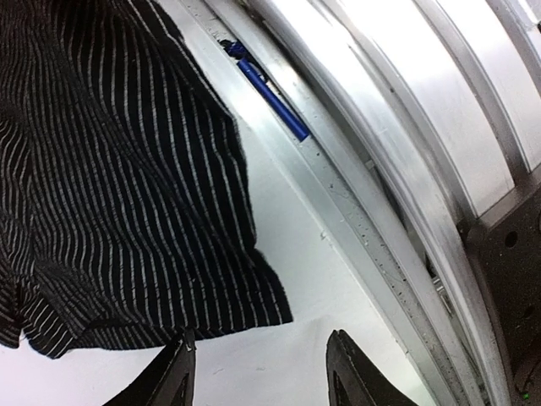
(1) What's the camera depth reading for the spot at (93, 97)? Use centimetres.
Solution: 10.0 centimeters.
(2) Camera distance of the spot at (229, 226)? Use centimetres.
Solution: 10.7 centimeters.
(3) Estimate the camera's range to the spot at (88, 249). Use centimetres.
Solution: 11.9 centimeters.
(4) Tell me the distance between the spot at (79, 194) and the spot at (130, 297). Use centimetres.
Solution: 5.3 centimeters.
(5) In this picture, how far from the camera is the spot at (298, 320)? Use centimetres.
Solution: 11.6 centimeters.
